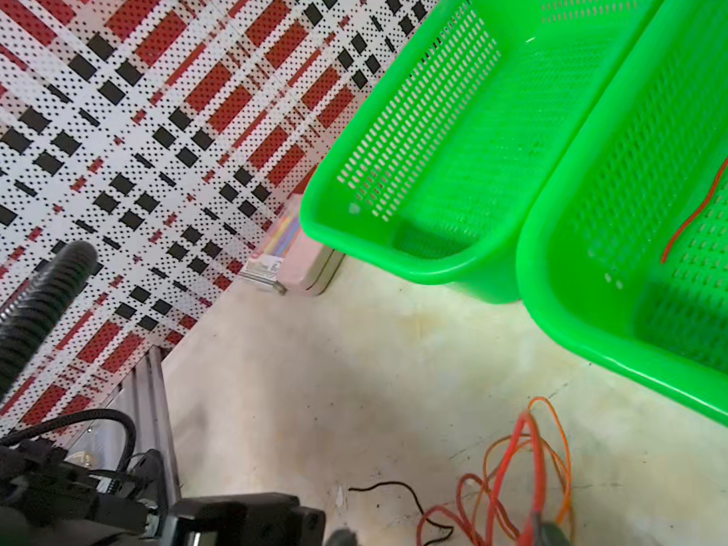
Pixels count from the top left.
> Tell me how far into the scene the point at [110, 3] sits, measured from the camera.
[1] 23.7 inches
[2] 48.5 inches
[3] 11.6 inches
1
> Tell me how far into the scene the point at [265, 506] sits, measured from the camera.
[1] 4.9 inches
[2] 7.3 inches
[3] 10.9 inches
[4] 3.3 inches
2
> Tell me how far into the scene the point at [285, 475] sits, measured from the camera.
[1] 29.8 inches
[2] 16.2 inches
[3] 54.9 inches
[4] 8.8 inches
2
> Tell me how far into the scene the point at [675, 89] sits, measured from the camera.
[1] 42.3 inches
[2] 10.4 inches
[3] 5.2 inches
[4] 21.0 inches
2
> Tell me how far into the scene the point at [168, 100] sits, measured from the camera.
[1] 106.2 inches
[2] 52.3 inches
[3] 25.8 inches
3
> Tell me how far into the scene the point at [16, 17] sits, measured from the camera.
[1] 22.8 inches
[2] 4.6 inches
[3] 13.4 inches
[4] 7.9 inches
1
